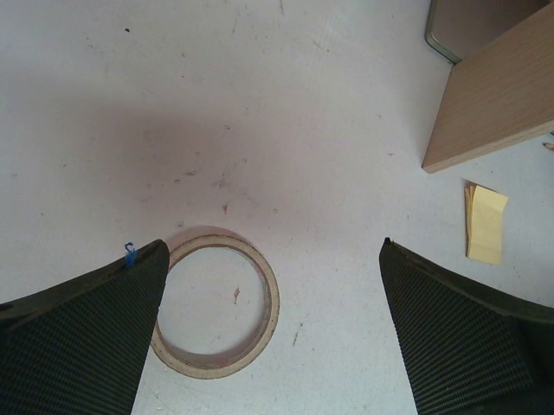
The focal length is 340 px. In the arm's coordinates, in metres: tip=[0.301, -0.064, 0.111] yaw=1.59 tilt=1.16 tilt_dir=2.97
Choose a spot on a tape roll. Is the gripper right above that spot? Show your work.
Tape roll: pixel (218, 367)
Going straight down, the gripper lands at: (216, 264)
Error right in the picture: about 0.004 m
Error up in the picture: about -0.066 m
Picture right, in the arm's axes = (cos(yaw), sin(yaw)) = (cos(1.59), sin(1.59)) = (-0.019, 1.000)
Picture up, in the arm's axes = (-sin(yaw), cos(yaw)) = (-1.000, -0.019)
Move = error right * picture right + error up * picture up = 0.004 * (-0.019, 1.000) + (-0.066) * (-1.000, -0.019) = (0.066, 0.005) m
New position = tip + move = (0.301, -0.064) + (0.066, 0.005) = (0.367, -0.059) m
Distance to move = sqrt(0.066^2 + 0.005^2) = 0.066 m
Lined up (within 0.02 m)? 0.066 >= 0.02, so no
